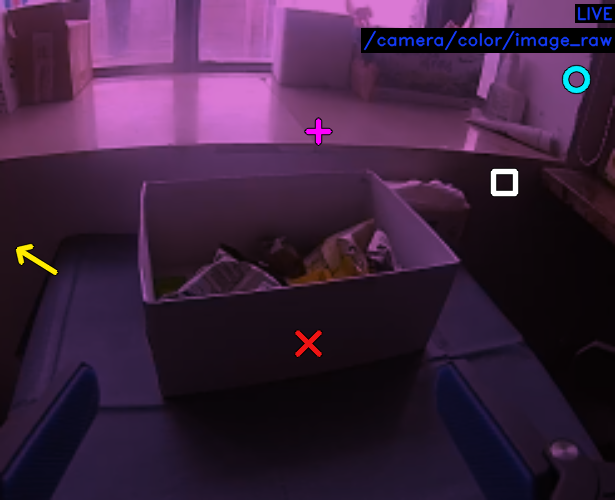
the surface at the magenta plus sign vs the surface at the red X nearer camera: the surface at the red X
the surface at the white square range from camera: 69.8 cm
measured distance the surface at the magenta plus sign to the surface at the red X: 36.9 cm
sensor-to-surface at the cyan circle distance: 64.6 cm
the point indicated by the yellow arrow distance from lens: 51.7 cm
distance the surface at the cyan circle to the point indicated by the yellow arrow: 106.1 cm
